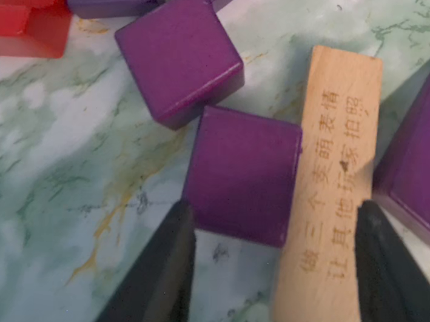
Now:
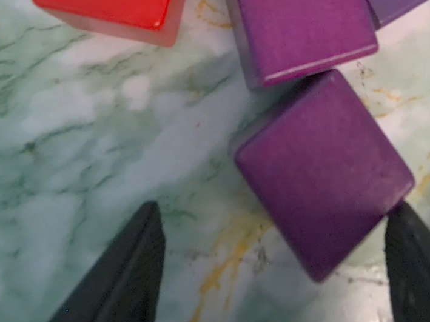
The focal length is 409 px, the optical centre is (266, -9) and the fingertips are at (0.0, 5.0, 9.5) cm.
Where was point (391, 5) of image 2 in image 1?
out of view
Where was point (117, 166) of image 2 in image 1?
[22, 152]
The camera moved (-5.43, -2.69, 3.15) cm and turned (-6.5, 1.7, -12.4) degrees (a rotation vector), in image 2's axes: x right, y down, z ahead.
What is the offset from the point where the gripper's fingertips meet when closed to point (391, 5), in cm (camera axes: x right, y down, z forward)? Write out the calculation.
Match in image 1: out of view, so can't triangulate
Estimated depth ≈ 11.5 cm
Right of the camera = (x - centre x) * depth / focal length = (391 - 266) * 11.5 / 409 = 3.5 cm
Down from the camera = (y - centre y) * depth / focal length = (5 - (-9)) * 11.5 / 409 = 0.4 cm
Offset = (right, down, depth) - fingertips = (3.5, 0.4, 11.5) - (0.0, 5.0, 9.5) = (3.5, -4.6, 2.0) cm
Would closing now pinch that exact spot? no
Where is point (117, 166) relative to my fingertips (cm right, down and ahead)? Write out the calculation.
Match in image 1: (22, 152)
Lens distortion: small
With the camera's turn undone = (22, 152) rotated by (6.5, -1.7, 12.4) degrees = (-11, 47)
Parallax in x = -11 - 117 = -128 px
Pixels from centre = -11 - 266 = -277 px
Depth = (focal length * move right - pixels from centre * move ahead) / parallax = (409 * (-5.43) - (-277) * 3.15) / (-128) = (-2220.87 - (-872.55)) / (-128) = -1348.32 / (-128) = 10.5 cm
Right of the camera ≈ -3.9 cm
Down from the camera ≈ 4.2 cm
Offset = (right, down, depth) - fingertips = (-3.9, 4.2, 10.5) - (0.0, 5.0, 9.5) = (-3.9, -0.8, 1.0) cm
Would closing now pinch that exact spot? maybe
